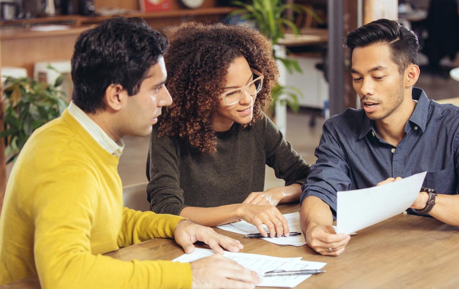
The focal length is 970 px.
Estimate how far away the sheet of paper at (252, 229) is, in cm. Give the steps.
Opposite edges: (217, 227), (299, 214)
True size ≈ 21.6 cm
Size in pixels = sqrt((299 - 217)^2 + (227 - 214)^2) = 83 px
Distance from the camera = focal length * true size / size in pixels = 970 * 21.6 / 83 = 252.4 cm
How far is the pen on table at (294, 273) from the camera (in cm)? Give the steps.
Opposite edges: (264, 274), (325, 271)
True size ≈ 14.0 cm
Size in pixels = sqrt((325 - 264)^2 + (274 - 271)^2) = 61 px
Distance from the camera = focal length * true size / size in pixels = 970 * 14.0 / 61 = 222.6 cm
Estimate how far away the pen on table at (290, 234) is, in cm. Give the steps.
Opposite edges: (243, 236), (301, 234)
True size ≈ 14.5 cm
Size in pixels = sqrt((301 - 243)^2 + (236 - 234)^2) = 58 px
Distance from the camera = focal length * true size / size in pixels = 970 * 14.5 / 58 = 242.5 cm
